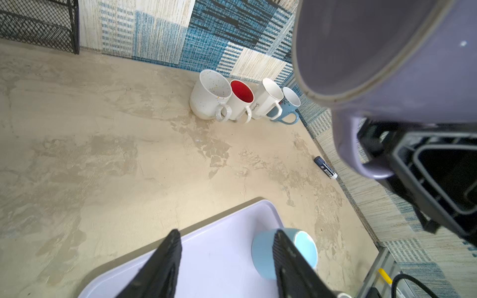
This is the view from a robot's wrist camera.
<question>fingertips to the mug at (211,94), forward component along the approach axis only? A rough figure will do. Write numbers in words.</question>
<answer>thirty-three centimetres</answer>
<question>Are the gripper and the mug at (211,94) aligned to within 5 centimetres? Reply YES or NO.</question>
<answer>YES</answer>
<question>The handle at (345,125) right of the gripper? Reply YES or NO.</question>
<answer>YES</answer>
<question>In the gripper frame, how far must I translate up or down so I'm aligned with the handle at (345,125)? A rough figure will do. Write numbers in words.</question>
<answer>six centimetres up</answer>
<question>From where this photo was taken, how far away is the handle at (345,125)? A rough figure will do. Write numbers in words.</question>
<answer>eight centimetres</answer>
